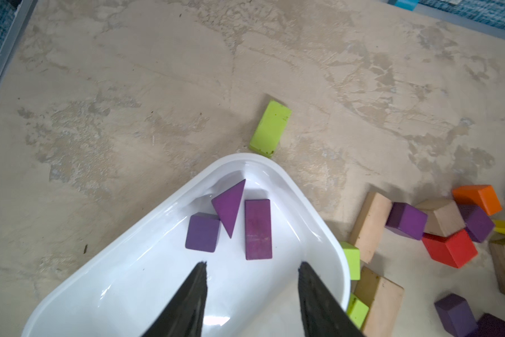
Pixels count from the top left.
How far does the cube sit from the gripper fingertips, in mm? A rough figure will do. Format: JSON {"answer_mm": 100}
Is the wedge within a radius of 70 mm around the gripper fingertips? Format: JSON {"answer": false}
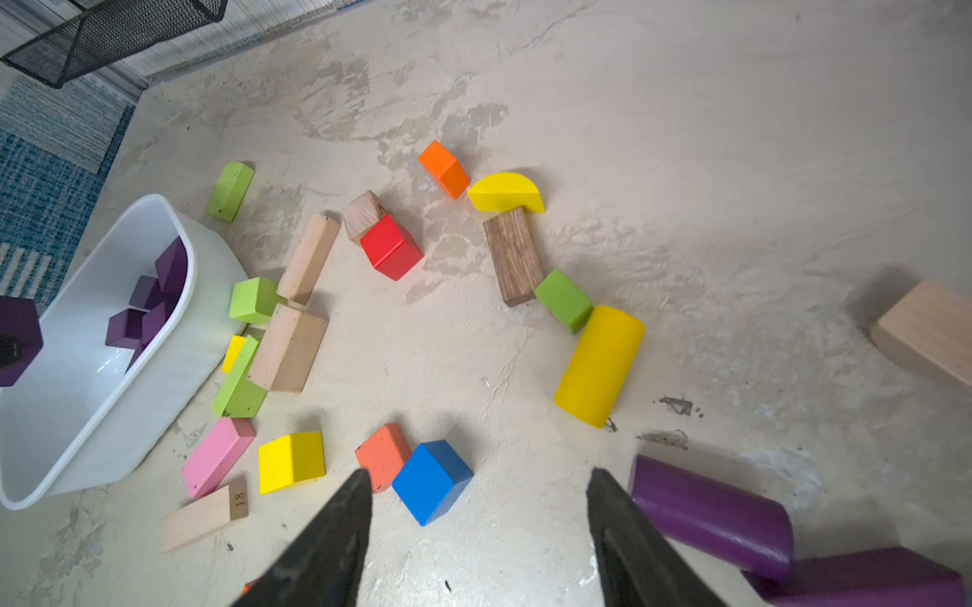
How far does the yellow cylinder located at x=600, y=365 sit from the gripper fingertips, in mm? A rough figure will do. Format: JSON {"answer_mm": 108}
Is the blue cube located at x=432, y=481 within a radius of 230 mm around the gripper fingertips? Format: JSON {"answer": true}
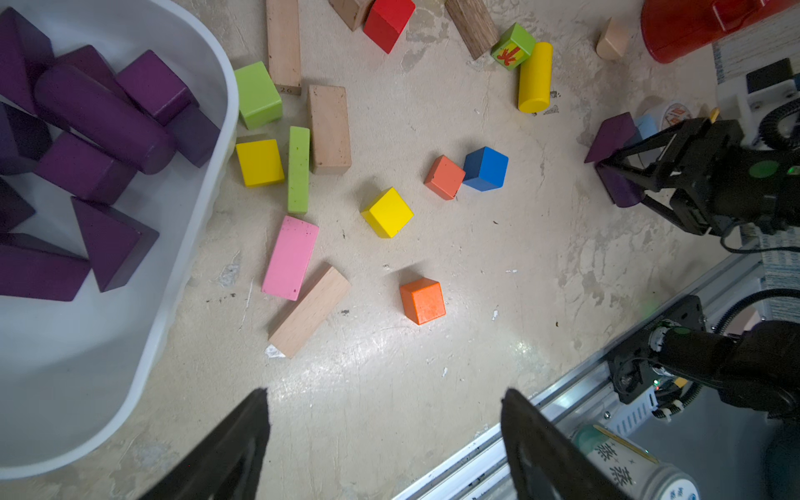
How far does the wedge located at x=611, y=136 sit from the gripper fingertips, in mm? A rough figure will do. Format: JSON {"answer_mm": 385}
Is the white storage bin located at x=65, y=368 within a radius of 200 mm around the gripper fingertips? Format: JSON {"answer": false}
